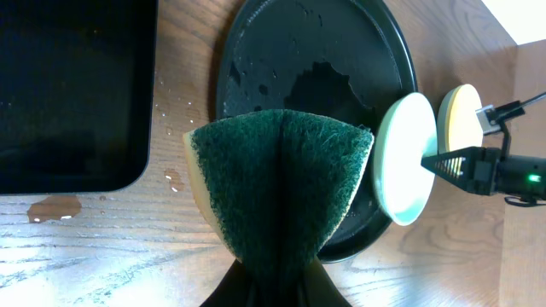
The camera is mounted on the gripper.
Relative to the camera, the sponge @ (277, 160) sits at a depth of 8cm.
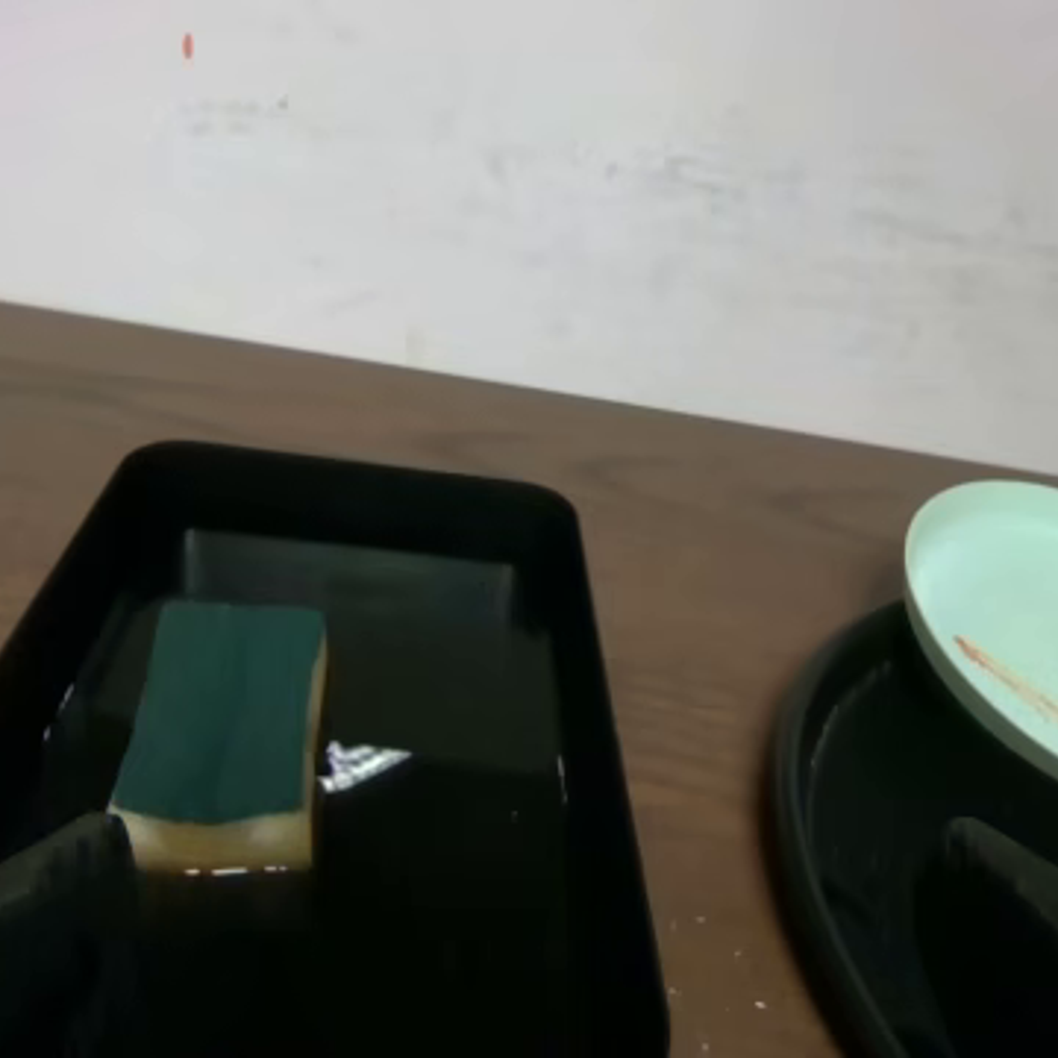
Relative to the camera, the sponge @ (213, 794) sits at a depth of 27cm.
